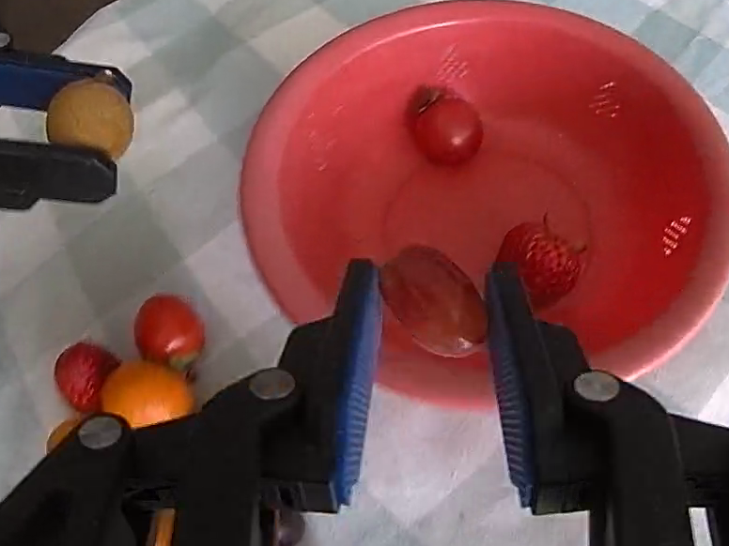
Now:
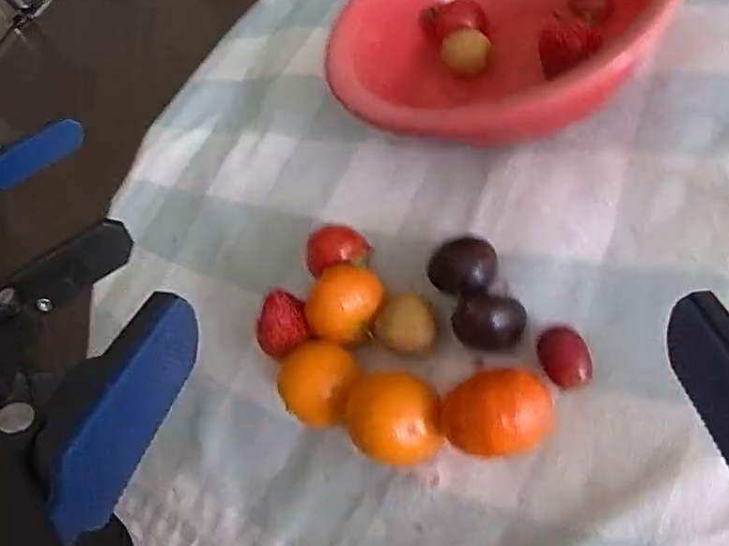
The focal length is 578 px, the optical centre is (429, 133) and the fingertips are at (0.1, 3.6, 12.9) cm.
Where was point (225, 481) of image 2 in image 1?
out of view
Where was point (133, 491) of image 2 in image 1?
out of view
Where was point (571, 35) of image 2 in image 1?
[545, 258]
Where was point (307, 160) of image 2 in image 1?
[209, 171]
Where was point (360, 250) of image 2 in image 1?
[190, 348]
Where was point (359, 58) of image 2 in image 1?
[304, 121]
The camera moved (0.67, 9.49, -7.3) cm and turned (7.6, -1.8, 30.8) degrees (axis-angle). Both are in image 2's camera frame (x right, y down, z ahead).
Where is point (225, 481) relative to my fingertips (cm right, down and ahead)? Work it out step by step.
In image 1: out of view, so can't triangulate
Estimated depth ≈ 22.8 cm
Right of the camera ≈ -9.8 cm
Down from the camera ≈ 16.7 cm
From the fingertips = (right, down, depth) − fingertips = (-9.8, 16.7, 22.8) − (0.1, 3.6, 12.9) = (-9.9, 13.1, 9.9) cm
Would closing now pinch that exact spot? no
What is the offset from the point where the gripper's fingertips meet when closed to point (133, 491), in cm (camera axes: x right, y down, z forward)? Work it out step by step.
In image 1: out of view, so can't triangulate
Estimated depth ≈ 23.9 cm
Right of the camera ≈ -16.1 cm
Down from the camera ≈ 19.4 cm
From the fingertips = (right, down, depth) − fingertips = (-16.1, 19.4, 23.9) − (0.1, 3.6, 12.9) = (-16.2, 15.8, 11.0) cm
Would closing now pinch that exact spot? no
